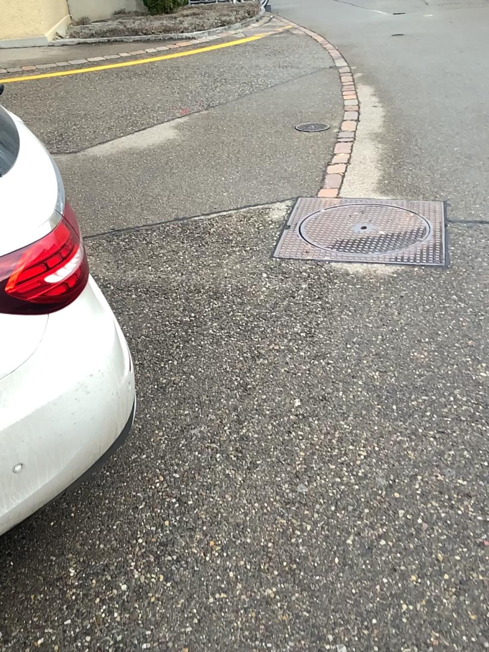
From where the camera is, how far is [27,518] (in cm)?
197

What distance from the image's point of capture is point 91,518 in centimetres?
196

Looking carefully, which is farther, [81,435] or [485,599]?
[485,599]

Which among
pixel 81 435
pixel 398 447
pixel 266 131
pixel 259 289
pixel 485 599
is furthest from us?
pixel 266 131

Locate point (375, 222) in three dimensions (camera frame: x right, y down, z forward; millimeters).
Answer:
(697, -553, 3651)

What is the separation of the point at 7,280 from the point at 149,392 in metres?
1.17

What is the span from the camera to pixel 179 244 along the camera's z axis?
11.6ft

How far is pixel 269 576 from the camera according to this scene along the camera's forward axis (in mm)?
1770

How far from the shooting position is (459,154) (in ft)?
14.9

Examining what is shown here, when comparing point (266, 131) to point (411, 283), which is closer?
point (411, 283)

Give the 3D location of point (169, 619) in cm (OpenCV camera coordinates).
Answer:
(-18, 71, 168)

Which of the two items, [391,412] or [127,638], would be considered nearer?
[127,638]

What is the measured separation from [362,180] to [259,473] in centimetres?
262

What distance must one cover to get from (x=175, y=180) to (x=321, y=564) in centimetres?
299

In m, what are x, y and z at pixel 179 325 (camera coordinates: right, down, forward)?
(-0.27, 0.00, 2.84)

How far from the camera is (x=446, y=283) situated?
3075 mm

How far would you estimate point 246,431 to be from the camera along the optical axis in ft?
7.41

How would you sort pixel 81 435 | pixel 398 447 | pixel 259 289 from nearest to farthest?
1. pixel 81 435
2. pixel 398 447
3. pixel 259 289

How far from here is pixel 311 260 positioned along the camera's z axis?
3319 millimetres

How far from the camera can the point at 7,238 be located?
4.44ft

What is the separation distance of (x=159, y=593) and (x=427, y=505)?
2.55 feet

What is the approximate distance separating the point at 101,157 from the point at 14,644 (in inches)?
141

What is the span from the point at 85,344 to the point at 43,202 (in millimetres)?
319
